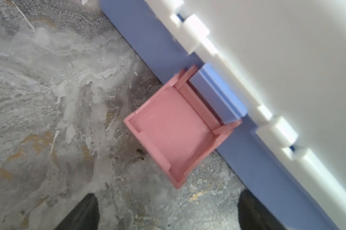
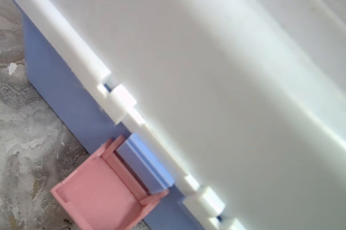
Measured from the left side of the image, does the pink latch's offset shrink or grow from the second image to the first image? Grow
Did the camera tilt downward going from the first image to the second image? No
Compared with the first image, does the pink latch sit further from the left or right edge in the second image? Right
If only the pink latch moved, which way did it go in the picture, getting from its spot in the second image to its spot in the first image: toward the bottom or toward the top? Toward the top
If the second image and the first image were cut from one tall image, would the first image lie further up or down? Down
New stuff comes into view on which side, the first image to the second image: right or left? Right
